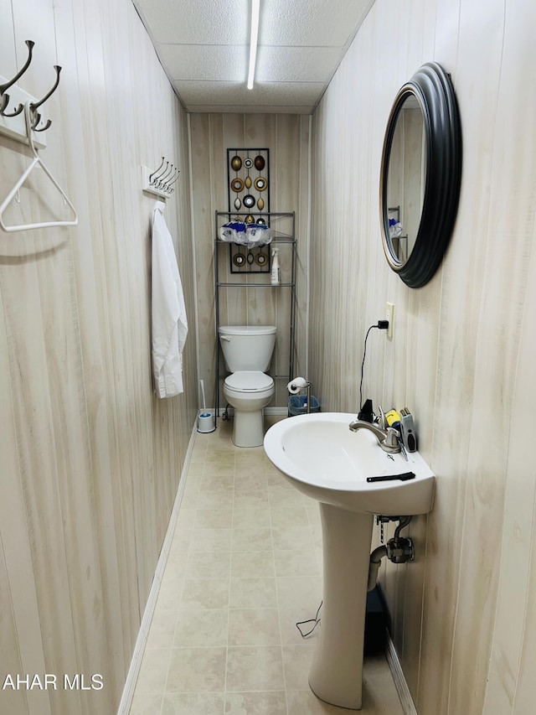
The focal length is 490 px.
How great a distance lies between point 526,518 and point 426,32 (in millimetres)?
1301

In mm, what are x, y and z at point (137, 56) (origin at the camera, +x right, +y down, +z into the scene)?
(-535, -1235, 2023)

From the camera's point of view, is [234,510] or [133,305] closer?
[133,305]

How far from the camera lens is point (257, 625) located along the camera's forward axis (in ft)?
6.55

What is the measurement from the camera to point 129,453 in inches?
68.9

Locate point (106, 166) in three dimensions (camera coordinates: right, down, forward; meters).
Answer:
(-0.50, -0.59, 1.52)

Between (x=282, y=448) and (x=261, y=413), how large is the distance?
202 cm

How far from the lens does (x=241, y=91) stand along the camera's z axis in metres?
3.12

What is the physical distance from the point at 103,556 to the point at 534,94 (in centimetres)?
151

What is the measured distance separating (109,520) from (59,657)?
43 centimetres

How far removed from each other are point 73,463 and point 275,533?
1656 millimetres

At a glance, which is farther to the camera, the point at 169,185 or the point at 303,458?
the point at 169,185

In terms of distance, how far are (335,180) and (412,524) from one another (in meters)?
1.96

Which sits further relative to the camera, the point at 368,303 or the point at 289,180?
the point at 289,180

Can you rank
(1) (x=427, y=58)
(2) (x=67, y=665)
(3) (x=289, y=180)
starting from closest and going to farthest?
(2) (x=67, y=665) < (1) (x=427, y=58) < (3) (x=289, y=180)

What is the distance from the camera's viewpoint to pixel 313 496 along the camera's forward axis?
1.41 metres

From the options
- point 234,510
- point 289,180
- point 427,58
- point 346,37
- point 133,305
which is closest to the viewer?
point 427,58

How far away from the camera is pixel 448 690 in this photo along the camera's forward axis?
128cm

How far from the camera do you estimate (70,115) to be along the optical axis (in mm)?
1221

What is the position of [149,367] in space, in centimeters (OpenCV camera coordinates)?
(-51, 4, 212)

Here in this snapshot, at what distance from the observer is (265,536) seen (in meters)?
2.59

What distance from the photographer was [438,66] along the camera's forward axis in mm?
1272

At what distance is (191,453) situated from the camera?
139 inches
